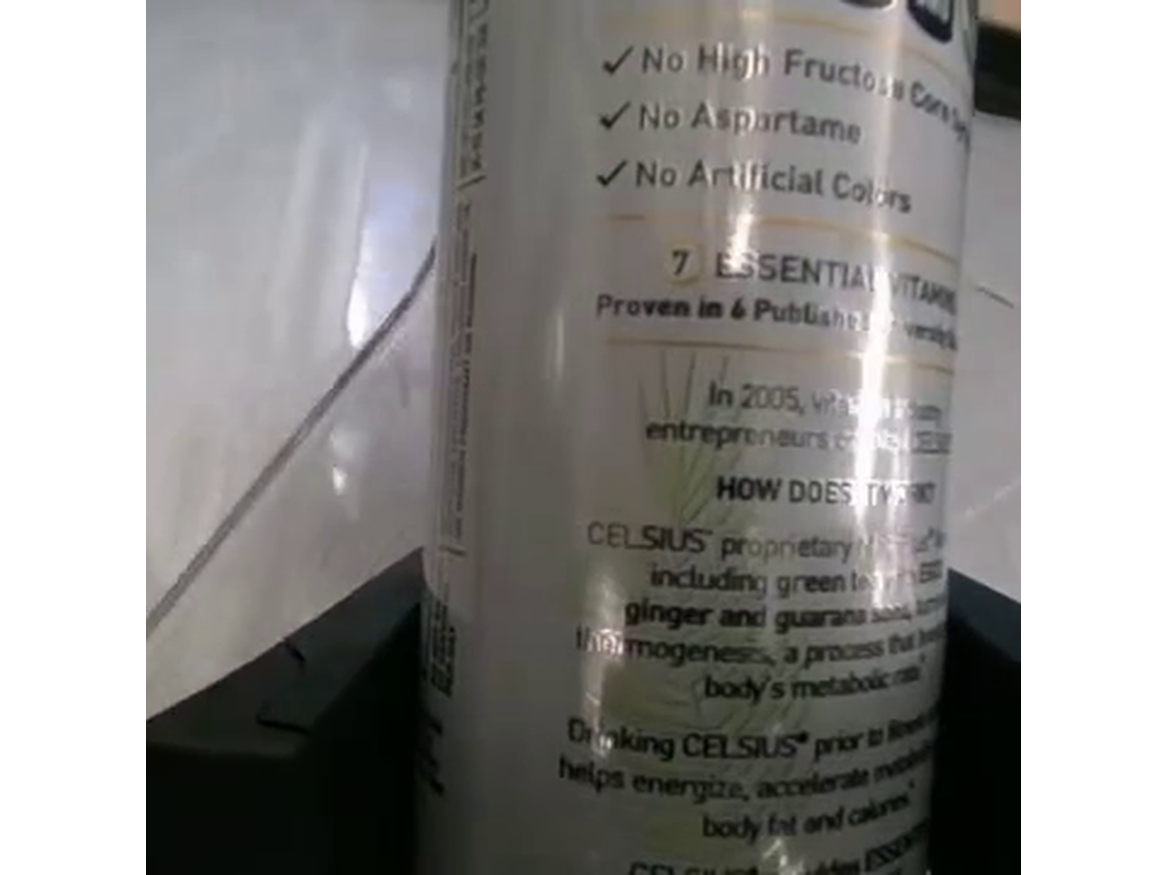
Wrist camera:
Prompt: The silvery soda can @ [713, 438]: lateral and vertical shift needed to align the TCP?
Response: Right by 0.0 inches; up by 1.3 inches

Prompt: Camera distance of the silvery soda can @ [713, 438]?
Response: 2.5 inches

